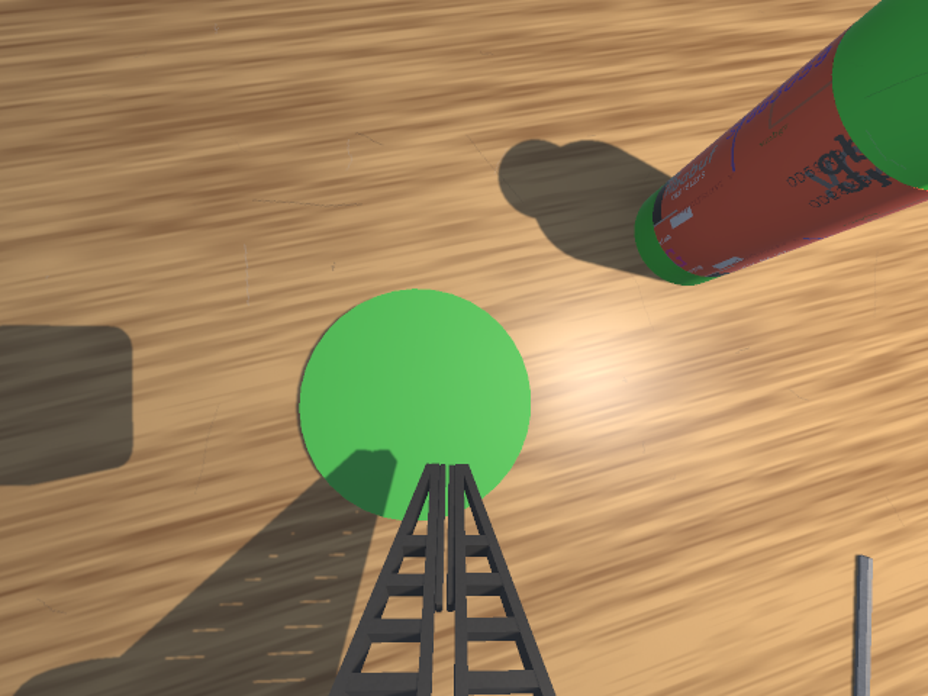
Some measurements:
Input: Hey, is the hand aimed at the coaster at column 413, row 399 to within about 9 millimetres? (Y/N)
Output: N
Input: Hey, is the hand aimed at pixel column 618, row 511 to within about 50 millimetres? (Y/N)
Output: N
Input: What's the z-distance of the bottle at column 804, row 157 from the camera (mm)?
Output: Approximately 101 millimetres.
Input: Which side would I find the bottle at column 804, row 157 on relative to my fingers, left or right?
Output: Hmm, right.
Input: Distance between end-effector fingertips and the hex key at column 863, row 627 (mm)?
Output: Roughly 220 millimetres.
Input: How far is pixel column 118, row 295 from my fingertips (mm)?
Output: 159 millimetres from the fingertips.
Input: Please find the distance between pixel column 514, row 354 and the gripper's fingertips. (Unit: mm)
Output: I'd put it at 67 millimetres.
